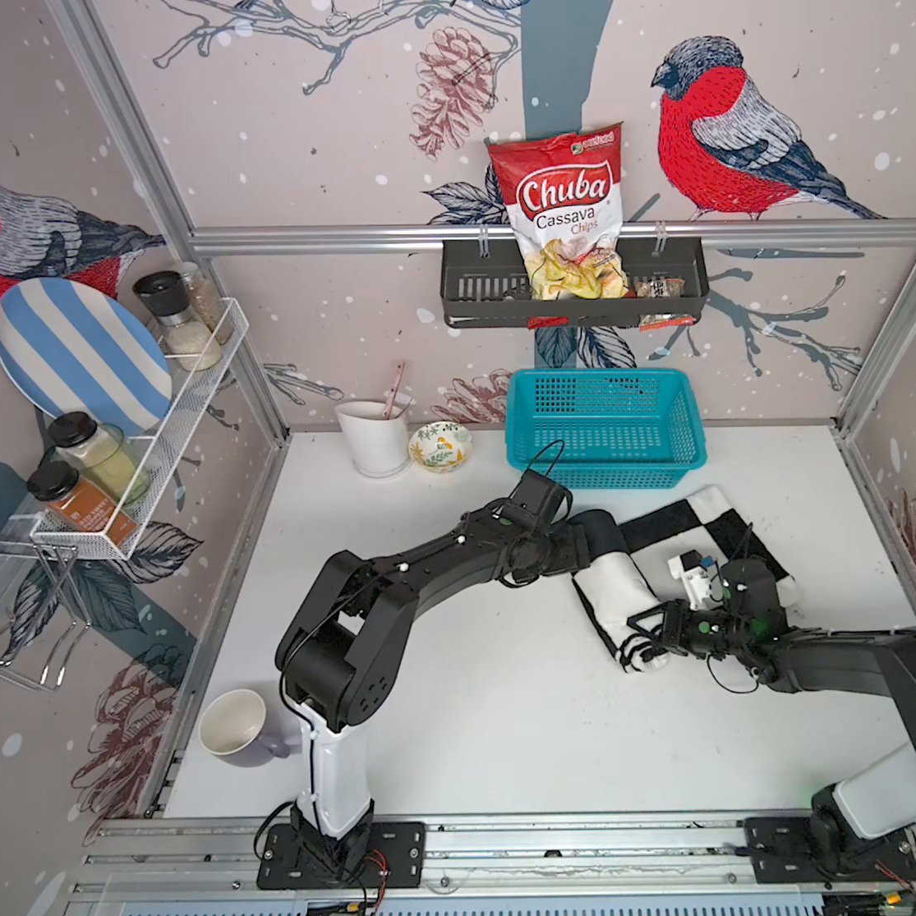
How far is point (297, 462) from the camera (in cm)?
119.5
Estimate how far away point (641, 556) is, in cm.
102.8
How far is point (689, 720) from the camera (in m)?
0.860
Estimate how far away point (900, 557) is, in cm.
109.2
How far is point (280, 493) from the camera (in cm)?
114.3
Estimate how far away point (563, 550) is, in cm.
86.2
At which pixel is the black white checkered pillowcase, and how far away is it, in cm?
(626, 575), 93.1 cm
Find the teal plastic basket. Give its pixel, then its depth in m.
(592, 429), 1.232 m
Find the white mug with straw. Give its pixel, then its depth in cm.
(375, 430), 106.2 cm
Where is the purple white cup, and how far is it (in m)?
(238, 715), 0.778 m
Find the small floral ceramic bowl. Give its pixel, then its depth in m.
(441, 448), 1.194 m
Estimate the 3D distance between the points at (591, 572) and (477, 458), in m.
0.381
